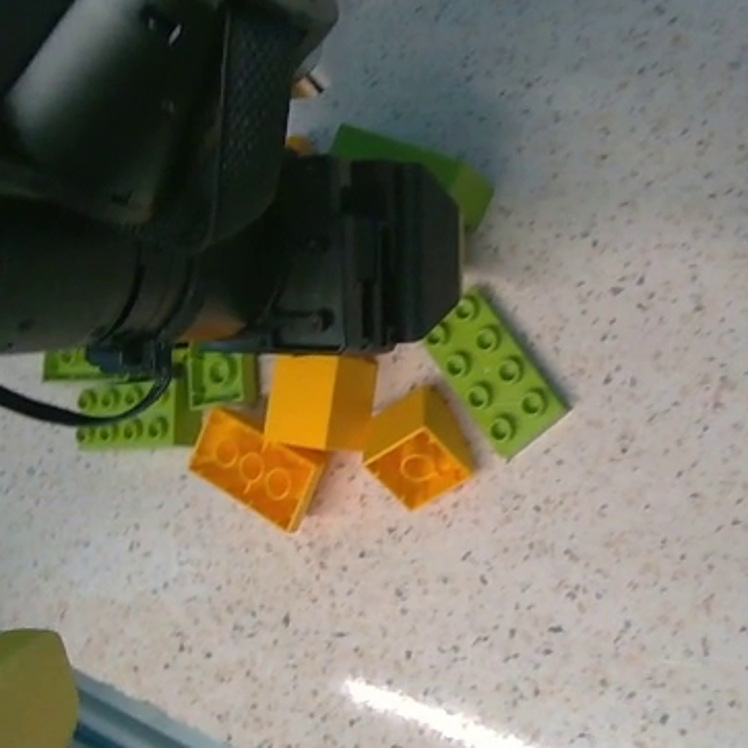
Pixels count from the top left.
Pick the one farther from the gripper's fingertips: the orange lego seen at (273, 478) or the small green brick seen at (222, 379)?
small green brick
Going by the photo, to move the green lego seen at (511, 401) to where the small green brick seen at (222, 379) is, would you go right or left?
left
